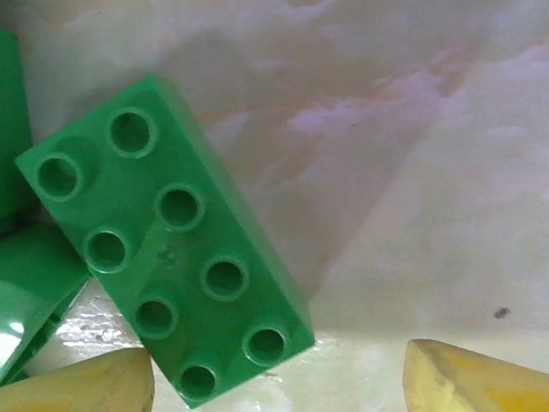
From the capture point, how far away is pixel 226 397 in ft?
0.382

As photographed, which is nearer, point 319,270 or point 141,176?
point 141,176

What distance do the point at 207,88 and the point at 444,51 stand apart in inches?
2.13

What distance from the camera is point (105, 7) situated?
0.309 ft

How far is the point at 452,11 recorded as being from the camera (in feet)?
0.315

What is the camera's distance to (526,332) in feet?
0.375

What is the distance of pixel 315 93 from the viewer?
3.92 inches

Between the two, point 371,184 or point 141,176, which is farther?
point 371,184

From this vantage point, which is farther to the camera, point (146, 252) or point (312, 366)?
point (312, 366)

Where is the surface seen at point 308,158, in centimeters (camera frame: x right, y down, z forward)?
(0.8, -1.1, 10.3)

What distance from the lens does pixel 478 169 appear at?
104 mm

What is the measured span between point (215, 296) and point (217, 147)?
1.39 inches

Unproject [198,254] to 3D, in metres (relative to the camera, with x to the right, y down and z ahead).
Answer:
(-0.015, 0.009, 0.085)

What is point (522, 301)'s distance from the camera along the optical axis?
11.2cm

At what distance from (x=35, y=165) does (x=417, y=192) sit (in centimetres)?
8.2

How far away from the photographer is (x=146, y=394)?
0.090 metres

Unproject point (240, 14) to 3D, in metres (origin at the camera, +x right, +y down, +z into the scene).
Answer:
(-0.008, -0.042, 0.095)

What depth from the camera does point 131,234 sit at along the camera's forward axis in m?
0.083

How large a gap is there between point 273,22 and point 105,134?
4.4 cm
